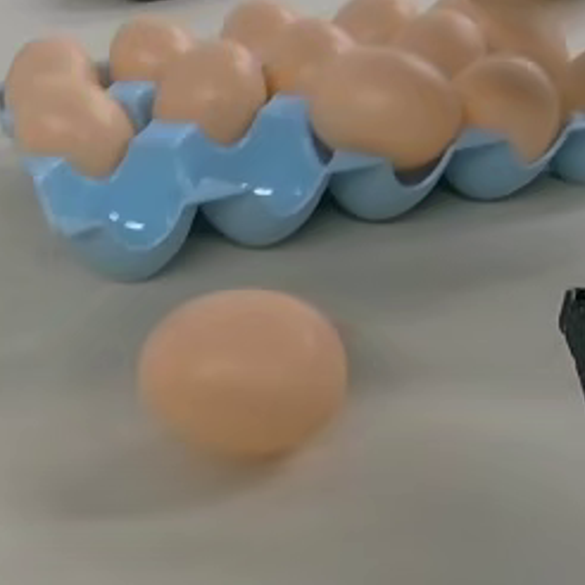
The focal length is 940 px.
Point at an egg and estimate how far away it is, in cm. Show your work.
Position in the image: (384, 103)
Endpoints: (317, 83), (457, 130)
Size in pixels = sqrt((457 - 317)^2 + (130 - 83)^2) = 148 px
Actual size ≈ 4.9 cm
Distance from the camera = focal length * actual size / size in pixels = 940 * 4.9 / 148 = 31.1 cm
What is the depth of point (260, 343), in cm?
21.2
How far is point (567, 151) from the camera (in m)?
0.336
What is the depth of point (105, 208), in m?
0.307
